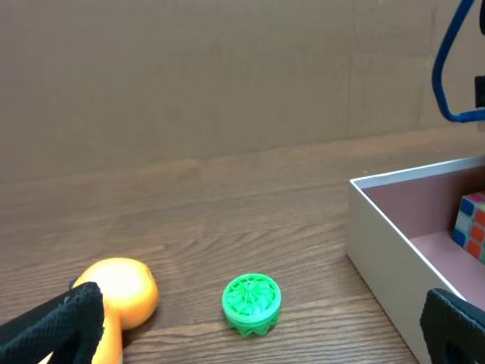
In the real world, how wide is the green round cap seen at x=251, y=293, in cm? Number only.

4.8

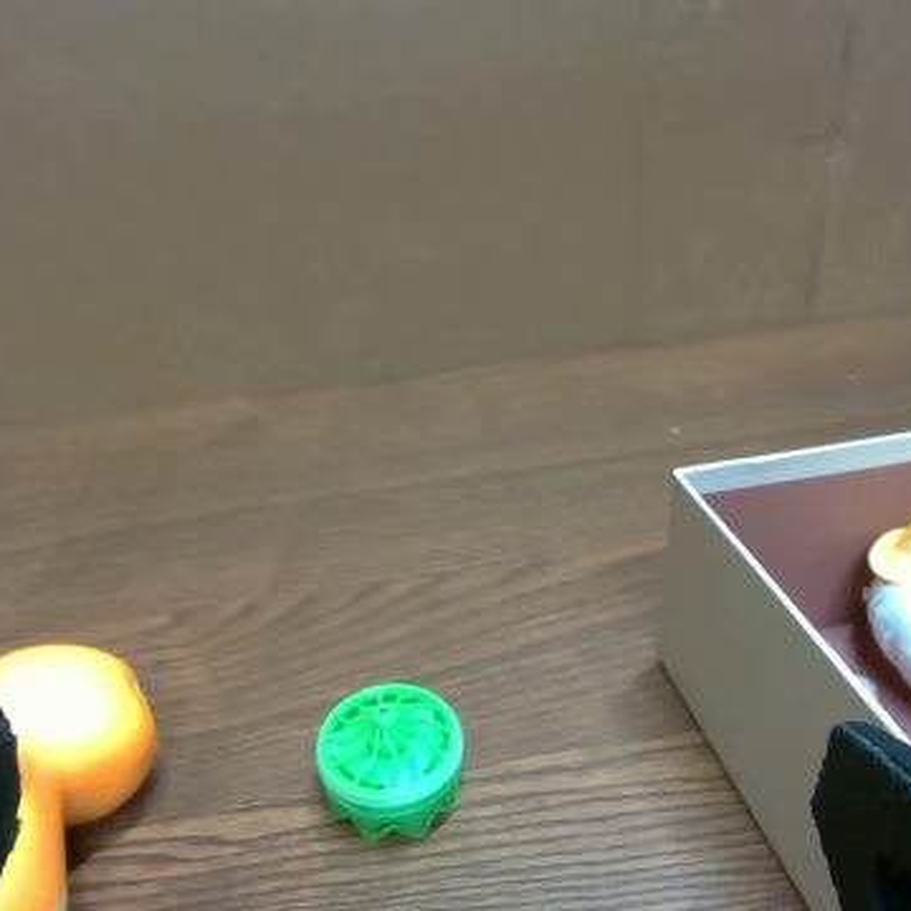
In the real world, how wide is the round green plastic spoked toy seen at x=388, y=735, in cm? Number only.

4.9

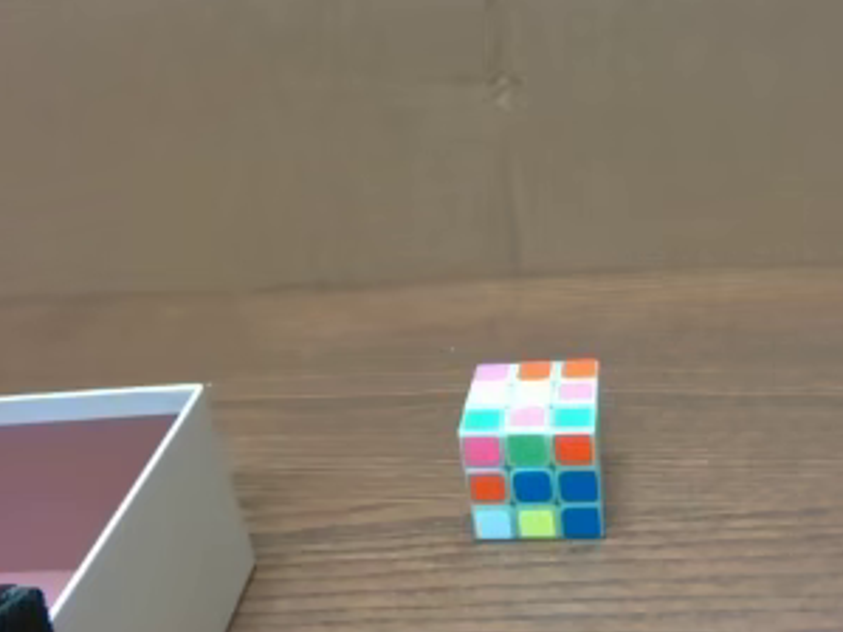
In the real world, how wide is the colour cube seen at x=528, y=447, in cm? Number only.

5.6

